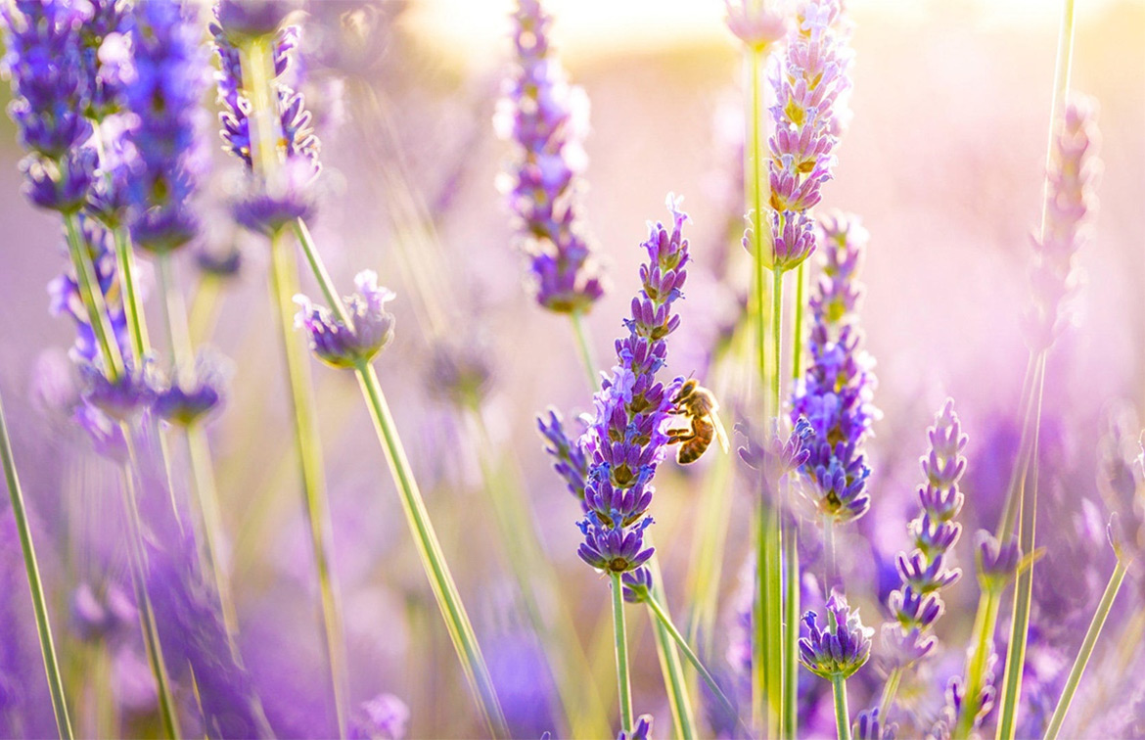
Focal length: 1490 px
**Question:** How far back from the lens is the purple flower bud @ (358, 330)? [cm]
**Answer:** 24.1 cm

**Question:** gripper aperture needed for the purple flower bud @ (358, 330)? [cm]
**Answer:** 1.6 cm

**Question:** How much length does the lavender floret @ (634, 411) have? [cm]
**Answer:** 5.5 cm

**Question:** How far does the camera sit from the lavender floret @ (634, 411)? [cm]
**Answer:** 21.7 cm

